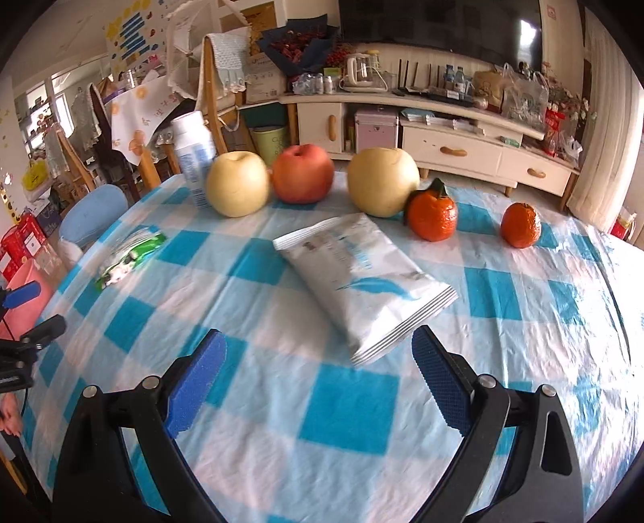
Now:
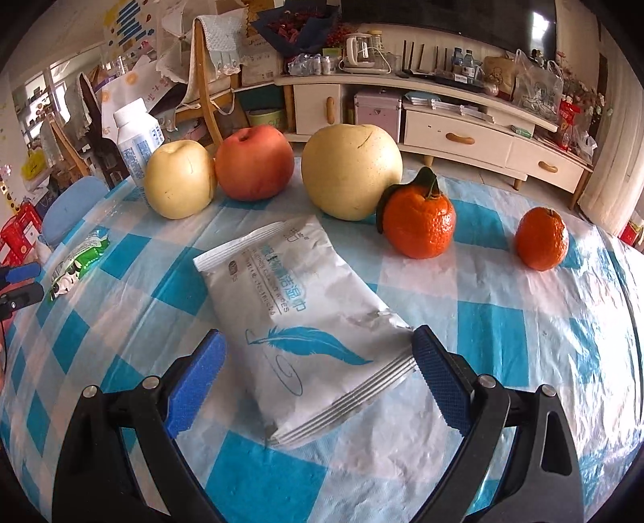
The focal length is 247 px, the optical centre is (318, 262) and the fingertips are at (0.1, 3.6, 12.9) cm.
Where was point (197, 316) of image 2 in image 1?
[279, 285]
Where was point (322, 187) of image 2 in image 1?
[364, 193]
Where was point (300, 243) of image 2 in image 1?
[360, 229]
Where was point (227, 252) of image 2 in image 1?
[300, 236]
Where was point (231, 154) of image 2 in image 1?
[289, 166]
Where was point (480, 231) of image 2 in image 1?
[475, 223]
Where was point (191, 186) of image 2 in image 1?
[253, 189]
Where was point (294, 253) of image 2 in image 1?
[357, 235]
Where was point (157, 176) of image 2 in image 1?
[225, 179]
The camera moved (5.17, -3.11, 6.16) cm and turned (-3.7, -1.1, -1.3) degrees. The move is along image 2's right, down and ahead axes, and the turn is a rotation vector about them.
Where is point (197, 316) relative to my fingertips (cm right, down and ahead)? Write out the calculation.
Same point in image 1: (279, 285)
Lens distortion: too large to triangulate
Estimated depth ≈ 15.1 cm
Right of the camera ≈ -8.2 cm
Down from the camera ≈ 3.7 cm
Offset = (right, down, depth) − fingertips = (-8.2, 3.7, 15.1) − (0.1, 3.6, 12.9) = (-8.3, 0.1, 2.2) cm
Between the fingers? no
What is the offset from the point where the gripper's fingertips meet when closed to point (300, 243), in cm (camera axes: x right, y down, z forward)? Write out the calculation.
Same point in image 1: (360, 229)
Lens distortion: small
Without the rotation = (360, 229) rotated by (3.7, 1.1, 1.3) degrees = (366, 213)
Shift in x = 366 − 300 = 66 px
Pixels from centre = 366 − 318 = 48 px
Depth = (focal length × move right − pixels from centre × move ahead) / shift = (247 × 5.17 − 48 × 6.16) / 66 = (1276.99 − 295.68) / 66 = 981.31 / 66 = 14.9 cm
Right of the camera = (x − centre x) × depth / focal length = (300 − 318) × 14.9 / 247 = -1.1 cm
Down from the camera = (y − centre y) × depth / focal length = (243 − 262) × 14.9 / 247 = -1.1 cm
Offset = (right, down, depth) − fingertips = (-1.1, -1.1, 14.9) − (0.1, 3.6, 12.9) = (-1.2, -4.7, 2.0) cm
Between the fingers? no
